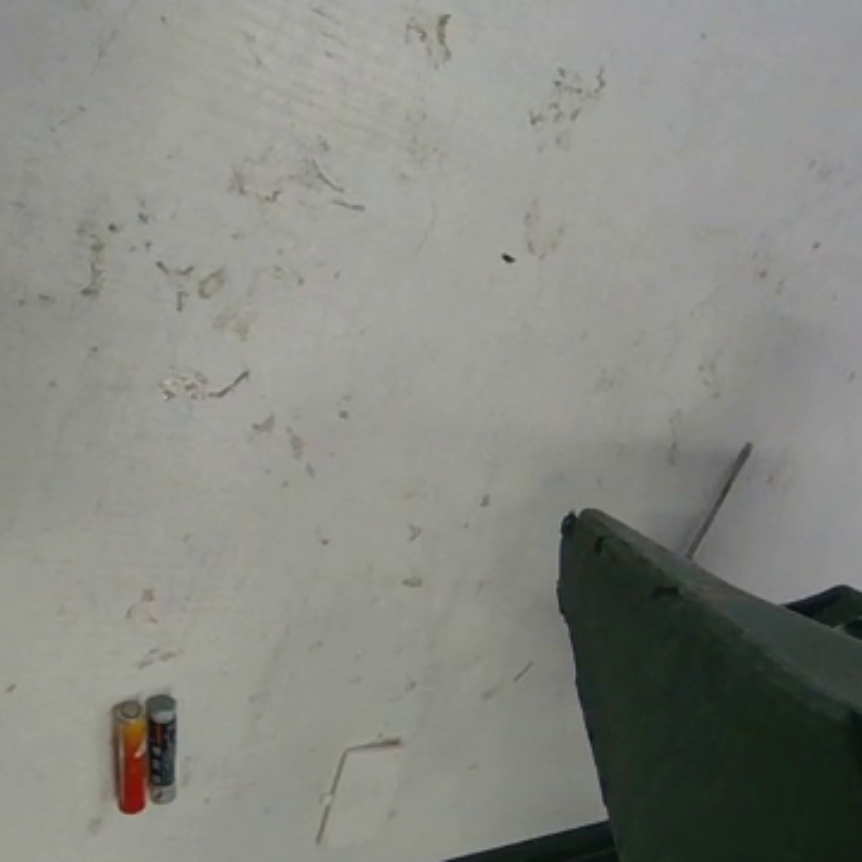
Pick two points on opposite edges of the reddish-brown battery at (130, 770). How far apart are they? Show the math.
Physical size ≈ 4.1 cm
Opposite edges: (130, 700), (130, 813)
Size in pixels = 813 − 700 = 113 px
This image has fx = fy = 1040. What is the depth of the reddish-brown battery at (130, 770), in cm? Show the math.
Depth = focal length × physical size / size in pixels = 1040 × 4.1 / 113 = 37.7 cm
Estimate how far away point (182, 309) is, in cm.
31.1
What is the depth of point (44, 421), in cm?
29.9
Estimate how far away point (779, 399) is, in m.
0.529
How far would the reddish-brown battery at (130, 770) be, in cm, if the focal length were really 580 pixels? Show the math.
Depth = focal length × physical size / size in pixels = 580 × 4.1 / 113 = 21.0 cm
